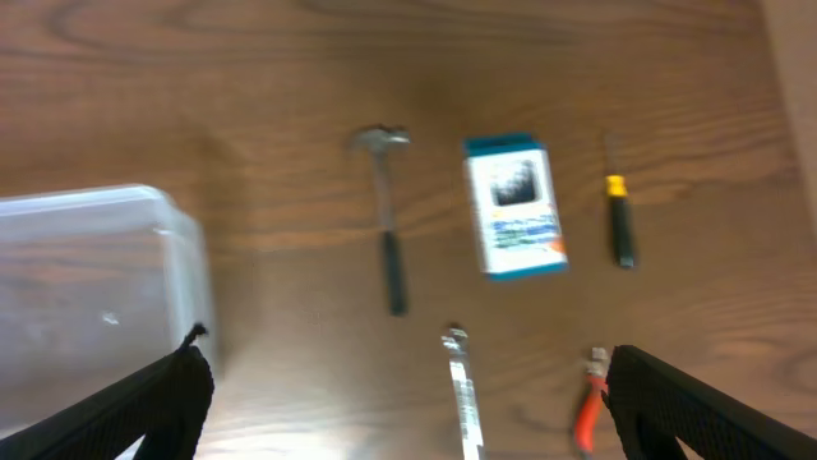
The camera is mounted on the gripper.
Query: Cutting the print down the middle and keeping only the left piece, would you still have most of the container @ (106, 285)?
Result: Yes.
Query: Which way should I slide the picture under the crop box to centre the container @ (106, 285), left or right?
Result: Right.
